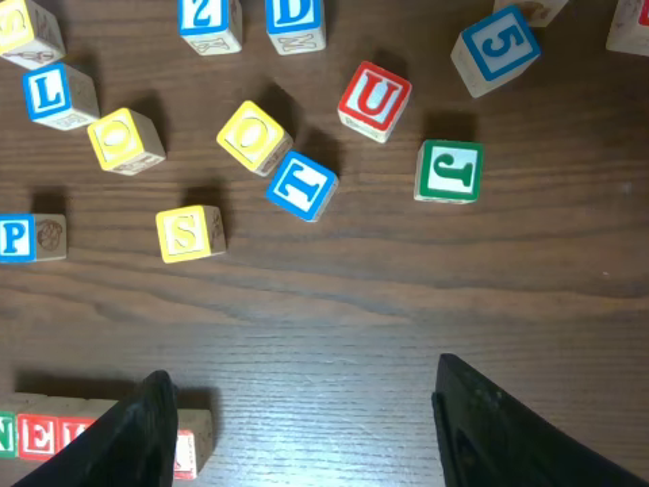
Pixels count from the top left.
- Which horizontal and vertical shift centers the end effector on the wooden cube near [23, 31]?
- Left: 0.168 m / up: 0.078 m
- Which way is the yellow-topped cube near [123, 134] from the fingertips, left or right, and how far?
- Left: 0.101 m
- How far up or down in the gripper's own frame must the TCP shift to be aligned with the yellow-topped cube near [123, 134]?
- Up: 0.021 m
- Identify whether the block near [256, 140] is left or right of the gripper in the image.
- Left
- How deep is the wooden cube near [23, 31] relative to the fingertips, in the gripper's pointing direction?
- About 0.226 m
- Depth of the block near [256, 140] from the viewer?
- About 0.245 m
